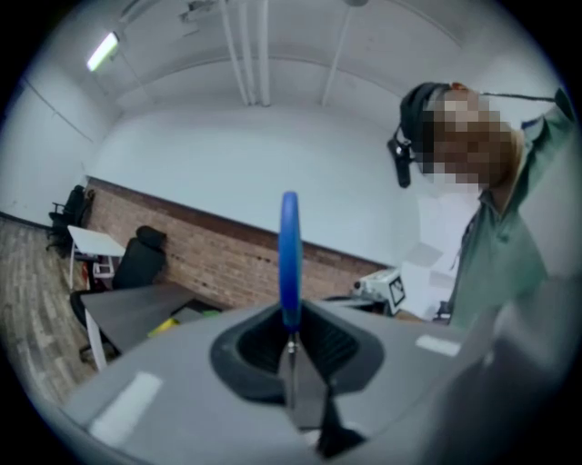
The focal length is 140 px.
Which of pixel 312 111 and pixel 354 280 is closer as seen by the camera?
pixel 354 280

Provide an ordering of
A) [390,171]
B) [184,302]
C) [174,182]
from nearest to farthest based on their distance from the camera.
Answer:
[184,302] → [174,182] → [390,171]

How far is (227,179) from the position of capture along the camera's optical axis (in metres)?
0.962

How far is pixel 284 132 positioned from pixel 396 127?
1.364 m

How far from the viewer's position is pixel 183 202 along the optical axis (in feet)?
2.958

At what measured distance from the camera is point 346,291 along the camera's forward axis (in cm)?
101.0

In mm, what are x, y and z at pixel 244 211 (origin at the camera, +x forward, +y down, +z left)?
(928, -153, 337)

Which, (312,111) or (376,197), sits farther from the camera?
(312,111)

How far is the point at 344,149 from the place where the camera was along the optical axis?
109.3cm

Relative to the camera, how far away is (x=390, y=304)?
217mm

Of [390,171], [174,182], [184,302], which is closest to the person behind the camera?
[184,302]

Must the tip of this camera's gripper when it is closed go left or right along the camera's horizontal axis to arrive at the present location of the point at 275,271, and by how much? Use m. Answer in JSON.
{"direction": "left", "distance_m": 0.128}

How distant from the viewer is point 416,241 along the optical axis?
0.788 m

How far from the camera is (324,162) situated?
104.9 cm

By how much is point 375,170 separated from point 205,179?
1.462 metres

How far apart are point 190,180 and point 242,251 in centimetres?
73.8

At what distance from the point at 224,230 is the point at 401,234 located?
1437mm

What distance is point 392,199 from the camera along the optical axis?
3.431 ft

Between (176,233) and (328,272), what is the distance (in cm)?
131.2

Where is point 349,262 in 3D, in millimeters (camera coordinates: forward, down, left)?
(1052, 238, -466)

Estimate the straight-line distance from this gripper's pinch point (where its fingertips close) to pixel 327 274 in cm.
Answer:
99.0

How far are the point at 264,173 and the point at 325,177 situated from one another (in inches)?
18.70

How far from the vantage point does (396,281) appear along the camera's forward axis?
24.7 centimetres

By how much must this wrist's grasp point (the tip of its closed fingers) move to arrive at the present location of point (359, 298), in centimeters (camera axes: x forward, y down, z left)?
(13.7, 8.1, -12.9)

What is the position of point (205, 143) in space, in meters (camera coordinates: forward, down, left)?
(1.012, -0.836, 0.807)

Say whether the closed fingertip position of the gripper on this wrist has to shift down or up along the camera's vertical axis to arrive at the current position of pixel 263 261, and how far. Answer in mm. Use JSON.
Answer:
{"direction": "down", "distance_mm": 160}
